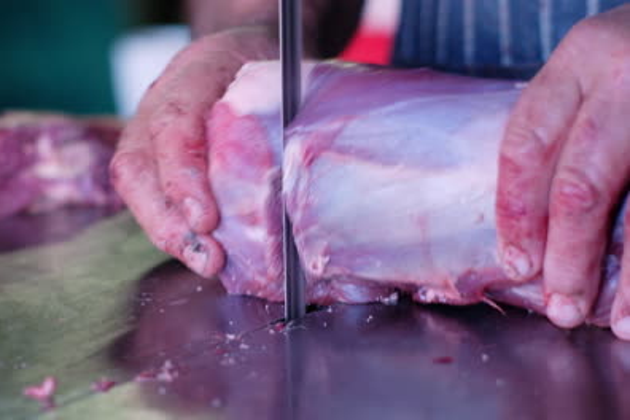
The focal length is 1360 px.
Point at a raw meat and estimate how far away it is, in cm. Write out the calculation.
Pixel: (371, 186)
Edge pixels: (212, 148), (619, 247)
Apparent span = √((619 − 212)² + (247 − 148)²) = 419 px
True span ≈ 18.0 cm
Depth = focal length × true span ÷ apparent span = 1360 × 18.0 ÷ 419 = 58.4 cm
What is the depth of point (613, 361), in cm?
53.1
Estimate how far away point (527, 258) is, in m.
0.56
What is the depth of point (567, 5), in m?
0.75
